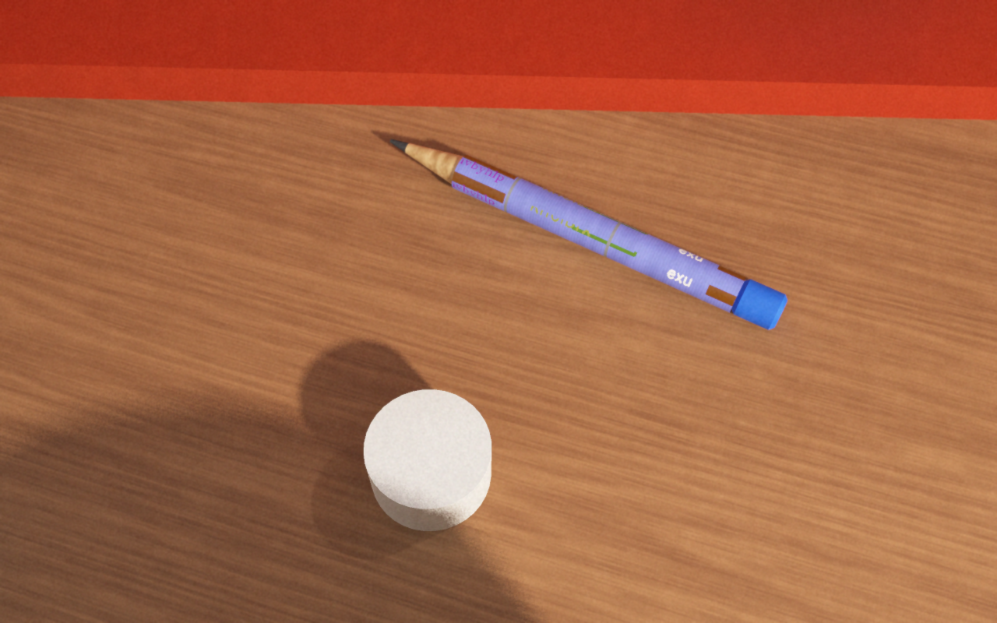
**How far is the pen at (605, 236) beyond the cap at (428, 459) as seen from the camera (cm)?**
3.4

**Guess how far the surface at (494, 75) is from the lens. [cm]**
23.7

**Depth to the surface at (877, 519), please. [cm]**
19.2

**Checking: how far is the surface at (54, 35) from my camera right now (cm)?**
24.1

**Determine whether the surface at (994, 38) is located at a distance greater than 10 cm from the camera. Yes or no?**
yes

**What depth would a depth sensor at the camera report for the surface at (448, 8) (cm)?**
24.8

